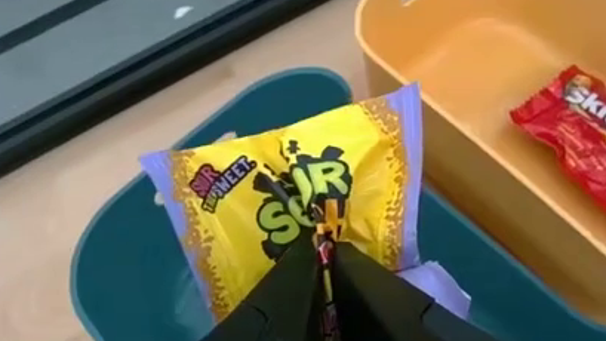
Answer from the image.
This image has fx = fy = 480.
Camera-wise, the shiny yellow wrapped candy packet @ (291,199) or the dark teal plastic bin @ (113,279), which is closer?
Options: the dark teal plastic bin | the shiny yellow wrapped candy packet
the shiny yellow wrapped candy packet

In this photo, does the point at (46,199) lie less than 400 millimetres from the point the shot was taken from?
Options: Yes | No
Yes

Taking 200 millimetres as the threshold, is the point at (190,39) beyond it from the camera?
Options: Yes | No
Yes

